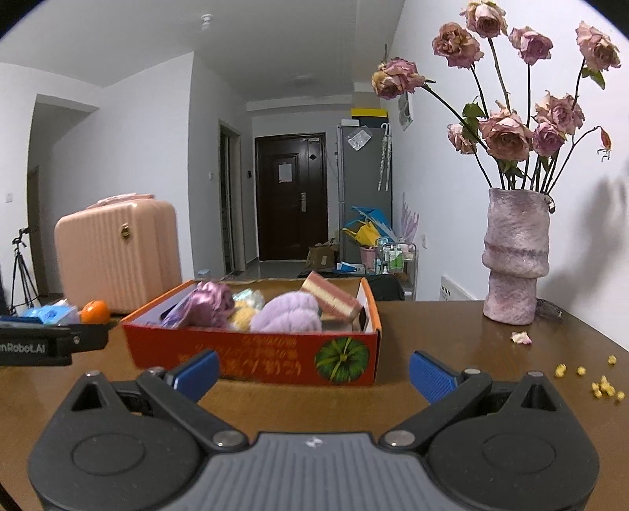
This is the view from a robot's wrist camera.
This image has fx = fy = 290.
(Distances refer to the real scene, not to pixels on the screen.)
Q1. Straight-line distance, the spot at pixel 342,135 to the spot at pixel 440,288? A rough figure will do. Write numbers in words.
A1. two hundred one centimetres

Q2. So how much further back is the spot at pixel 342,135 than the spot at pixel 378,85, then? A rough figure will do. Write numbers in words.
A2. two hundred thirty-nine centimetres

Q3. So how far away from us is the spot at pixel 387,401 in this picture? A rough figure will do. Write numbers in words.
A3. twenty-eight centimetres

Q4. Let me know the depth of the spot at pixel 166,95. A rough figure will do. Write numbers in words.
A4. two hundred twenty-four centimetres

